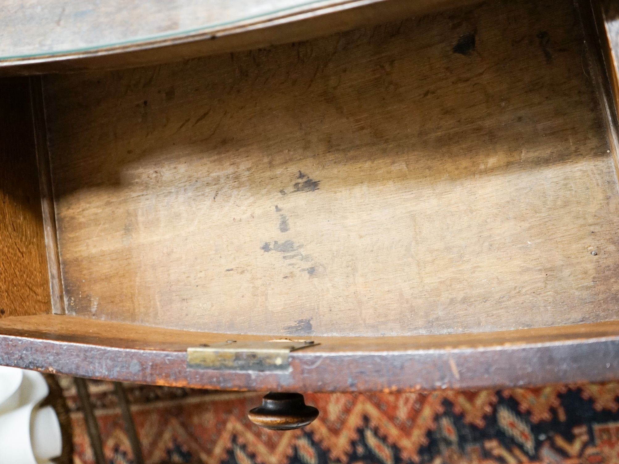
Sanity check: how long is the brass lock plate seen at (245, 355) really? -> Looks like 7.6cm.
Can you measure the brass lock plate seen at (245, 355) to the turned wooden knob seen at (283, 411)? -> Looks like 6.5cm.
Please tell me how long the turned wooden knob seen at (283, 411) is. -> Looks like 4.4cm.
